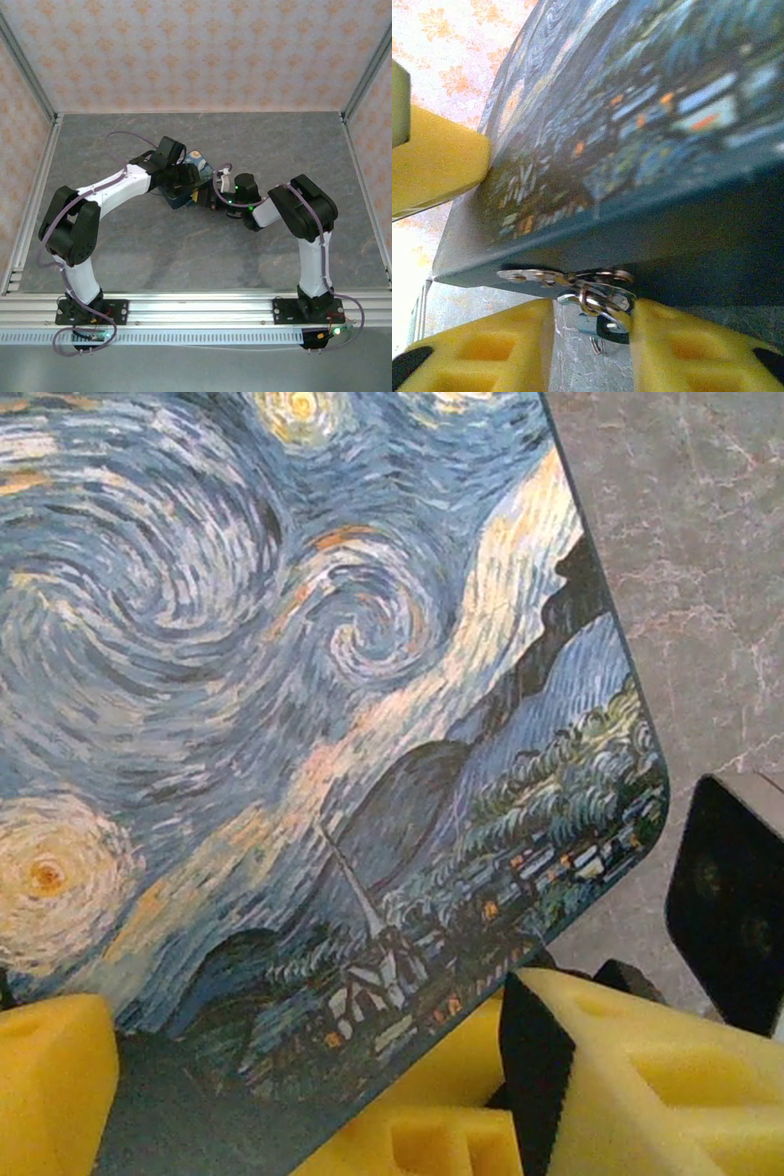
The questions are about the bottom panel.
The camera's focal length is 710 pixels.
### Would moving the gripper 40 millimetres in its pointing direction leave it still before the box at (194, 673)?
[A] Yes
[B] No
[B]

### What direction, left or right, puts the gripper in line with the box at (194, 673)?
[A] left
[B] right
[A]

